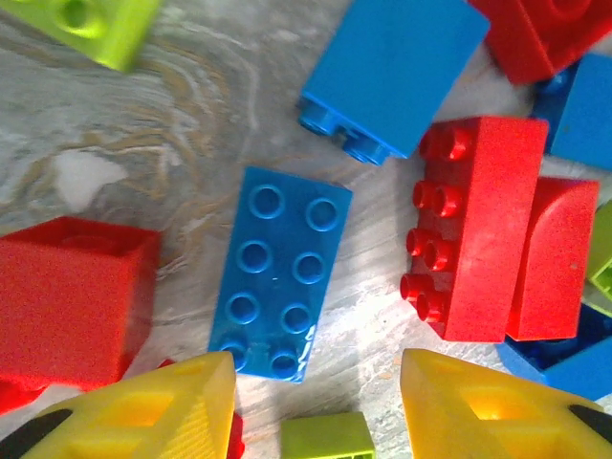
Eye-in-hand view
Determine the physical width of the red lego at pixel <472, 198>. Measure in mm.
roughly 33mm
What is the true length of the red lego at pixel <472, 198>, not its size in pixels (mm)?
roughly 62mm
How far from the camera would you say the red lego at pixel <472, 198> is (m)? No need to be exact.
roughly 0.10m
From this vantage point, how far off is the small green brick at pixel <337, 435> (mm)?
roughly 131mm
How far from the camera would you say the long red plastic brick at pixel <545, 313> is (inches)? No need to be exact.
roughly 4in
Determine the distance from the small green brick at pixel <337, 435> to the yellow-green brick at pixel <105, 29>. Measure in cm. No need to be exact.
roughly 14cm
